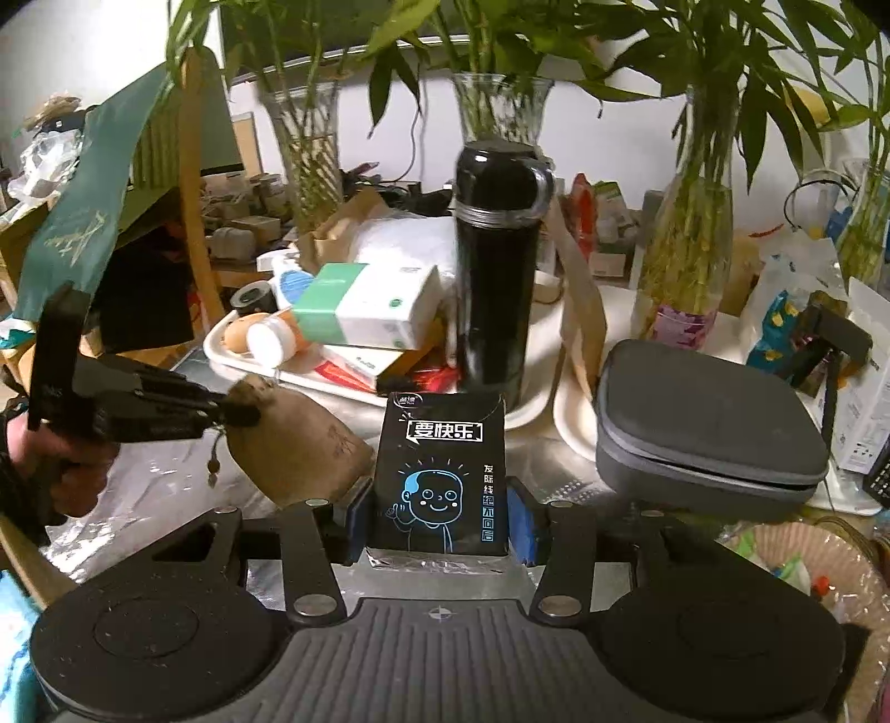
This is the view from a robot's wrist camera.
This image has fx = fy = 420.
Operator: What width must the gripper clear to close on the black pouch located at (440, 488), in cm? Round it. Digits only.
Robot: 4
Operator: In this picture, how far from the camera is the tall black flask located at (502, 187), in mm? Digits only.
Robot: 250
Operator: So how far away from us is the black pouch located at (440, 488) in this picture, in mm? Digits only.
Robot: 124
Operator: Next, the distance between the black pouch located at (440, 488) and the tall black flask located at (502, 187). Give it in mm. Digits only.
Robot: 208
